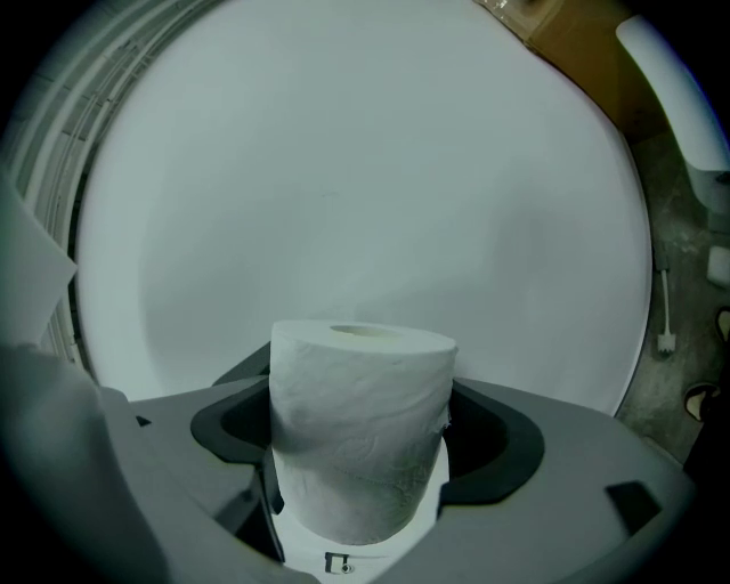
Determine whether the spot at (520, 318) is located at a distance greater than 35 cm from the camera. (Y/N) N
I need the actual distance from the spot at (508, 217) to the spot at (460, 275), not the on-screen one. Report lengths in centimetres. ~9.1 cm
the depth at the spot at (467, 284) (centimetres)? ~15.3 cm
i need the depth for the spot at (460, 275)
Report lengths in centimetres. ~15.4 cm
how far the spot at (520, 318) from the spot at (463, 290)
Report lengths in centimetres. ~8.3 cm
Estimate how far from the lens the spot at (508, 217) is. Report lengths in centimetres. ~14.6 cm
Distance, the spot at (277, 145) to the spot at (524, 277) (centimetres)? ~31.8 cm
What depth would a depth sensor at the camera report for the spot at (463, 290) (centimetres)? ~15.4 cm
